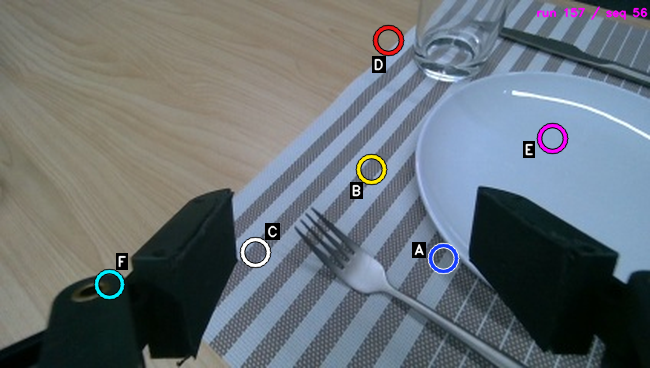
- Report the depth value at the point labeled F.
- Roughly 0.062 m from the viewpoint.
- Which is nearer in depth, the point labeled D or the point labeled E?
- It looks like the point labeled E is nearer.
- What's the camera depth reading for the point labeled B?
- The camera is 0.250 m from the point labeled B.
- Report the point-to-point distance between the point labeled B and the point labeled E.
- ~0.140 m
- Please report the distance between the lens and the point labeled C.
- About 0.219 m.
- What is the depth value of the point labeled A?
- Roughly 0.209 m from the viewpoint.
